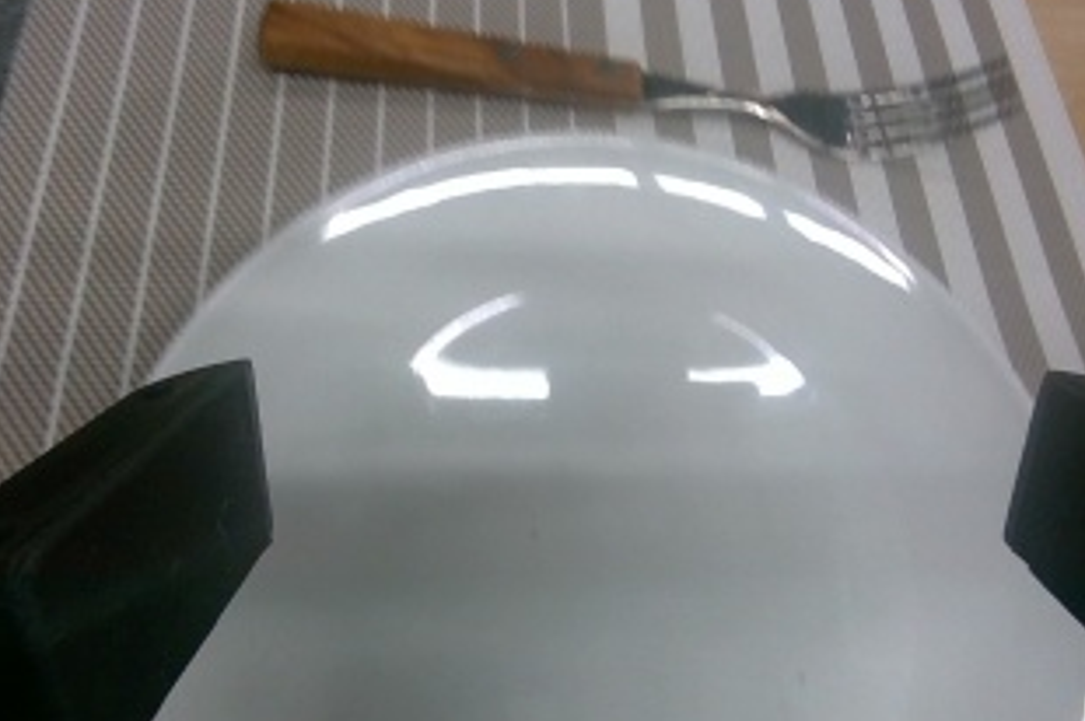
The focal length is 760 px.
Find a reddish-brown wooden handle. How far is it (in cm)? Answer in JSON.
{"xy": [316, 40], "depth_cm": 18.7}
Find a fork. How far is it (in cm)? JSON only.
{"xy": [883, 124], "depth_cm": 22.7}
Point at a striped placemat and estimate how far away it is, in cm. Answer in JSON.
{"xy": [166, 148], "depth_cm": 18.5}
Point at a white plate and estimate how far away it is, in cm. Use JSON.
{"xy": [645, 414], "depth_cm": 17.5}
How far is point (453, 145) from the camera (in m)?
0.199
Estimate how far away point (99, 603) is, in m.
0.060
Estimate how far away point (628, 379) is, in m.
0.177
